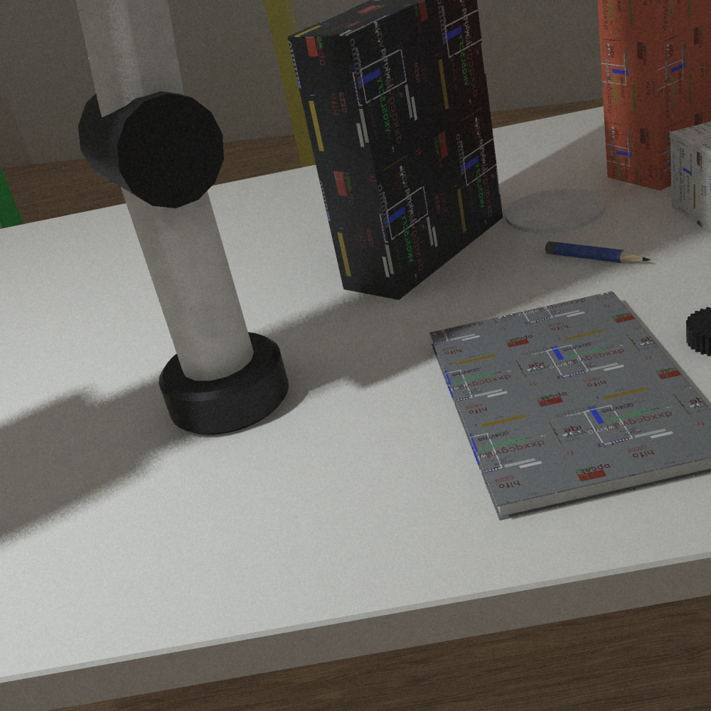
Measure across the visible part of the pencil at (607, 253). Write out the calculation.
Real span ≈ 8.7 cm
Endpoints: (545, 246), (649, 259)
Span in pixels = √((649 - 545)² + (259 - 246)²) = 105 px
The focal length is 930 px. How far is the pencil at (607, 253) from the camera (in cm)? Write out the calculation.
Depth = focal length · real span / span in pixels = 930 · 8.7 / 105 = 77.1 cm
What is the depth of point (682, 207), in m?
0.791
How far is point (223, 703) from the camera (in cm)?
133.6
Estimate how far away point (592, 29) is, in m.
3.209
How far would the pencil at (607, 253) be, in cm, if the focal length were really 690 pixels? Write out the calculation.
Depth = focal length · real span / span in pixels = 690 · 8.7 / 105 = 57.2 cm
